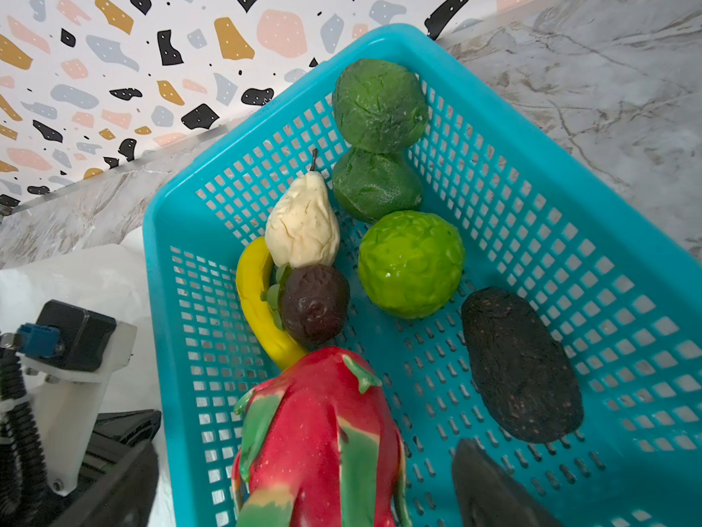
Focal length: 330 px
Question: If someone said the camera shows the banana on the gripper's right, would you disagree or agree?
Answer: disagree

Question: Relative to the banana, is a rightward gripper move in the camera view a move away from or toward it?
Answer: away from

Question: In a y-up frame laid over the photo, is the y component of the offset vector from the dragon fruit @ (321, 401) toward the banana positive or negative?
Answer: positive

